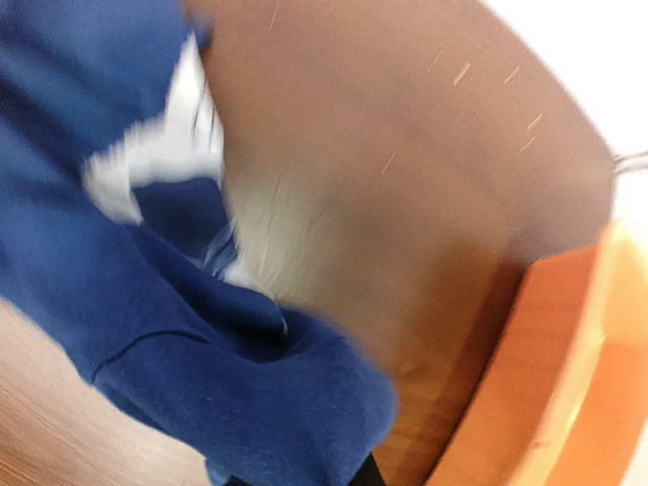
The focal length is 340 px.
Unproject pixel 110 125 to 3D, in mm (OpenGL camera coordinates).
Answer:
(-136, 72, -176)

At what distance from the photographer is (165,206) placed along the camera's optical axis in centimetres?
19.3

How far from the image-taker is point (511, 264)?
0.976 ft

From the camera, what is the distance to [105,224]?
15.7 cm

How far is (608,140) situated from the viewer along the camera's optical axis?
40.5 centimetres

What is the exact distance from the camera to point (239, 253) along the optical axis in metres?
0.215

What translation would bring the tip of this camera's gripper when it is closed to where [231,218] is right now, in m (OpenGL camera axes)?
(-0.064, 0.069, -0.122)

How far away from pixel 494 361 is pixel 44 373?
35.4cm

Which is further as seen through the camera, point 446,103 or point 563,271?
point 446,103

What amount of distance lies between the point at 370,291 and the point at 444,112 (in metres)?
0.171

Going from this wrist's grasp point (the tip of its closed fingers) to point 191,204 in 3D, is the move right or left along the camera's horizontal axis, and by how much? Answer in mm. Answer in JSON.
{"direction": "left", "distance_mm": 86}

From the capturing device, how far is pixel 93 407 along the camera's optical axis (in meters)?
0.173

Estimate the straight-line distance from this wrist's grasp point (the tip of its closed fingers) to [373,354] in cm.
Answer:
15.7

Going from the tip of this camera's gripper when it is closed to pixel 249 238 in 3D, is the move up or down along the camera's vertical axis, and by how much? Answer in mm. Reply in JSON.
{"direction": "up", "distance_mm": 56}

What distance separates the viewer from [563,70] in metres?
0.373

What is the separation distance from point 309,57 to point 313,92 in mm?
32

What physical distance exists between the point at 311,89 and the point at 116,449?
29.6 cm

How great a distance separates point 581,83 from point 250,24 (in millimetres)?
467

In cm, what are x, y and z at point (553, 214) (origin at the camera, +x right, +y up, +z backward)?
(25.1, 2.9, -32.7)

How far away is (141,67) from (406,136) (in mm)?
204

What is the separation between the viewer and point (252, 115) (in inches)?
8.79

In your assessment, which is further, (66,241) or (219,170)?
(219,170)

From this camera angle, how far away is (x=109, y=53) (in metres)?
0.166

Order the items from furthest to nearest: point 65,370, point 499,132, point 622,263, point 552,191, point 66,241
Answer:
point 552,191, point 499,132, point 622,263, point 65,370, point 66,241

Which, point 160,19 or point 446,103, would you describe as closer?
point 160,19

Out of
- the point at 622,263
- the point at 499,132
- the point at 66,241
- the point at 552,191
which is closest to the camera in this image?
the point at 66,241

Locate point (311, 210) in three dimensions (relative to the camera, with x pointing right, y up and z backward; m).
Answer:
(-0.012, 0.021, -0.234)
